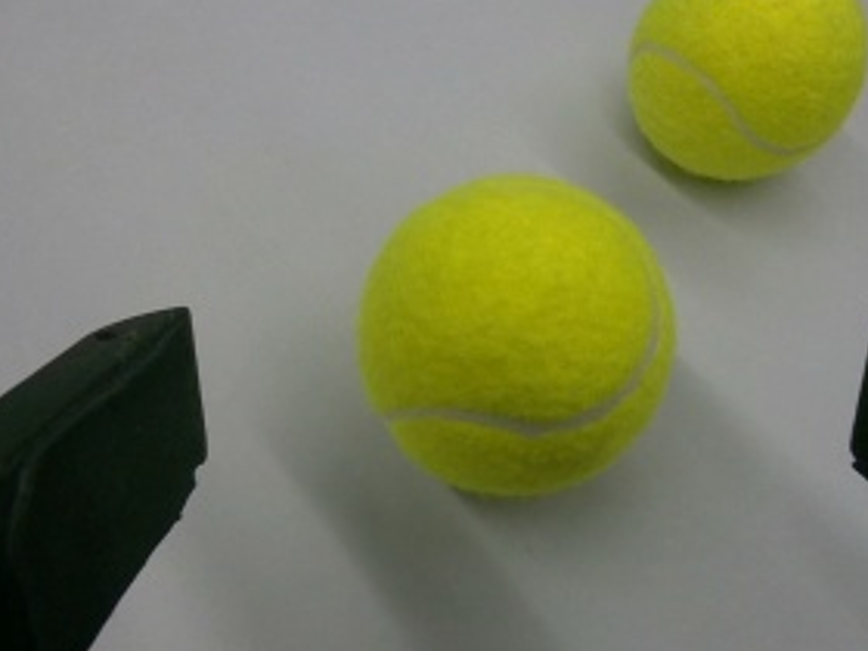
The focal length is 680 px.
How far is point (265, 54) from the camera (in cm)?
22.7
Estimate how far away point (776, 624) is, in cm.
15.2
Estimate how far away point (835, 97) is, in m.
0.175
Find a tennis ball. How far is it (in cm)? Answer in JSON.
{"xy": [519, 339], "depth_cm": 11.4}
